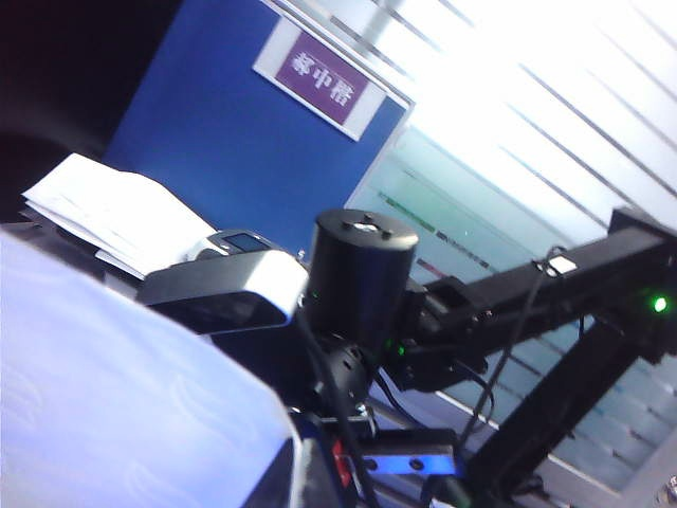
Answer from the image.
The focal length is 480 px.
> distance from camera to the spot at pixel column 178, row 118?
68.1cm
> Distance of the spot at pixel column 475, row 274 from the lens?
88.3cm
> Need depth of the spot at pixel column 655, row 119 from the camera.
83.5cm
